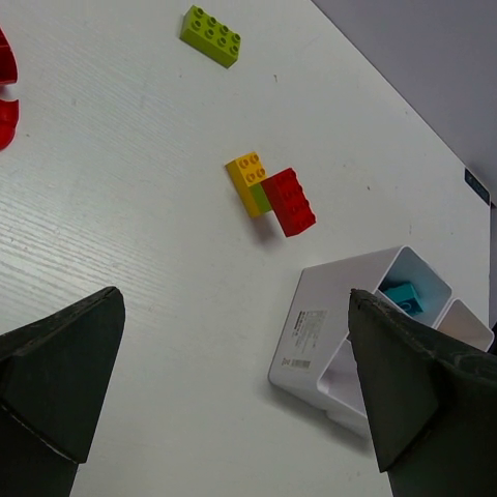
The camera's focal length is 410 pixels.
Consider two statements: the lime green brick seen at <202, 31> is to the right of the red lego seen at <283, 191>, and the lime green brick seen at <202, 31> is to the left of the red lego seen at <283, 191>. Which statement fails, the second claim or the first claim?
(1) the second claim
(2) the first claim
2
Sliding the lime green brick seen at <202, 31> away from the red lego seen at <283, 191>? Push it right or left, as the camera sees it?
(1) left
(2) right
1
